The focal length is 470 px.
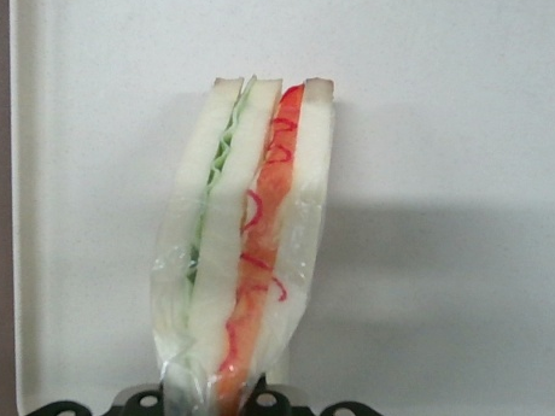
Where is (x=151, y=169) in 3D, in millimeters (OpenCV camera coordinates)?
(-59, -18, 216)

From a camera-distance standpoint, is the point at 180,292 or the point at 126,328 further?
the point at 126,328

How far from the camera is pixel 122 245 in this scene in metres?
0.222

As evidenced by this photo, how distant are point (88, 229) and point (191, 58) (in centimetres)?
9.4

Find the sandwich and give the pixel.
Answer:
(247, 245)

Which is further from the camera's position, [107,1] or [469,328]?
[469,328]

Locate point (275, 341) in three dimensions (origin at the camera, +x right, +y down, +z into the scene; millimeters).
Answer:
(-1, 36, 127)

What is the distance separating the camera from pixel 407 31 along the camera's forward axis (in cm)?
20.7

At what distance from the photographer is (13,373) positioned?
0.233m

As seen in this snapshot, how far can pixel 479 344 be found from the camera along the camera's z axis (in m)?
0.232

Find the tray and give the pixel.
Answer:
(495, 160)

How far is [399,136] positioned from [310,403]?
138 mm

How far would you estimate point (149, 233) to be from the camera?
221 mm

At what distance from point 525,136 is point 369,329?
0.375 ft

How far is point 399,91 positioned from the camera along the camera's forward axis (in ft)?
0.694

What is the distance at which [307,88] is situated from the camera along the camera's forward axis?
18.8 cm

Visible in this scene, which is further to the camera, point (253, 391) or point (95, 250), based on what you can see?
point (95, 250)

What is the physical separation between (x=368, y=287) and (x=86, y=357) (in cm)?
14.5

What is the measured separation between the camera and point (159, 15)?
205 mm
